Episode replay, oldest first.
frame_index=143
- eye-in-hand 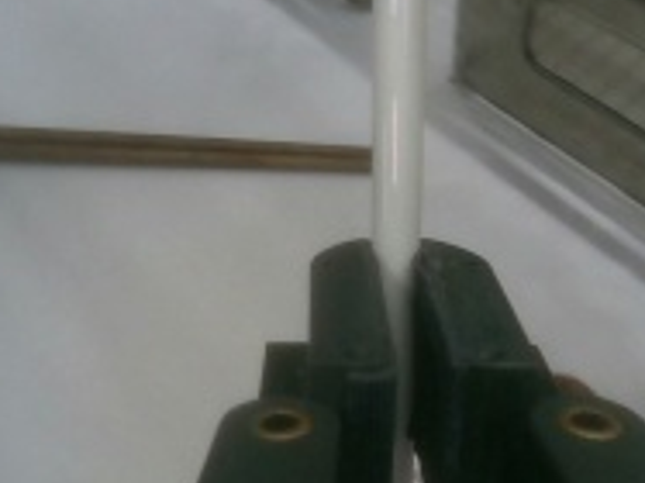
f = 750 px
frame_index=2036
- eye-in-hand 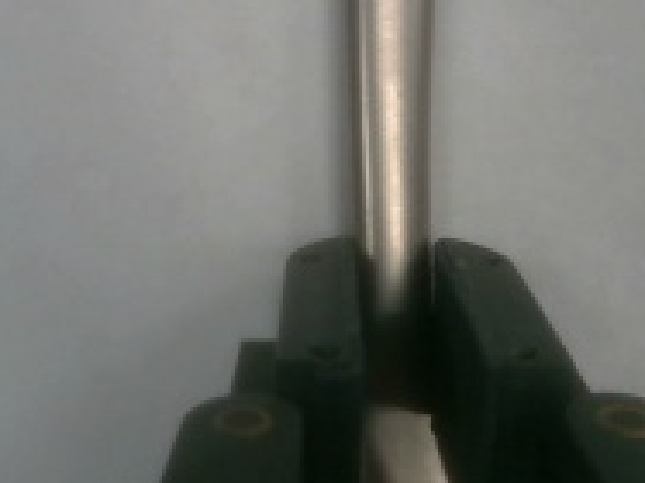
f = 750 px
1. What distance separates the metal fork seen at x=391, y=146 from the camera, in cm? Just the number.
9.7
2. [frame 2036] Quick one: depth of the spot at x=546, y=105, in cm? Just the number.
11.0
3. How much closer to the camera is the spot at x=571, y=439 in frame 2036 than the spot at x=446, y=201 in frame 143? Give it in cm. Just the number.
19.8
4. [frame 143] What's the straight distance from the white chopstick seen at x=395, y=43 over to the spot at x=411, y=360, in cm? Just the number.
3.5
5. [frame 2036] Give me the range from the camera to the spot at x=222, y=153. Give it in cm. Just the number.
10.9
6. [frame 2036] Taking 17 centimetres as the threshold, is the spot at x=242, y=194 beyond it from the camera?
No.
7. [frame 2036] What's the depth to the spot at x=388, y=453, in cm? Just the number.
9.2
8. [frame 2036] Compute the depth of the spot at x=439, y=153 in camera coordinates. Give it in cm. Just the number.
10.7
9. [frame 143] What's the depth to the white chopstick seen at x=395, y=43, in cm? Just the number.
8.1
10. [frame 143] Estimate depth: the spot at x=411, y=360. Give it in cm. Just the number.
8.5
